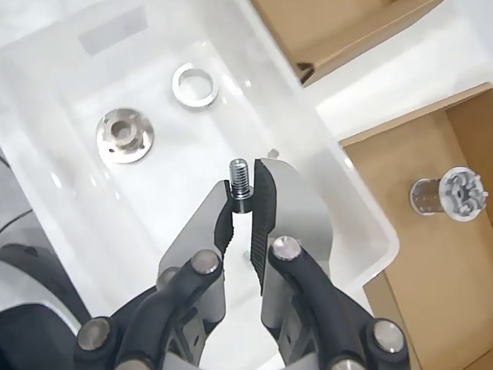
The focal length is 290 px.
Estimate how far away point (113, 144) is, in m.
0.297
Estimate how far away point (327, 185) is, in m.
0.281
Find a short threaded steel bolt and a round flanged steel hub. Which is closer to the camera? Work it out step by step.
Short threaded steel bolt: pixel (238, 179), depth ≈ 11.5 cm
Round flanged steel hub: pixel (125, 137), depth ≈ 29.8 cm
Comparison: 11.5 < 29.8
Closer to the camera: short threaded steel bolt
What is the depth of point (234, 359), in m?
0.287
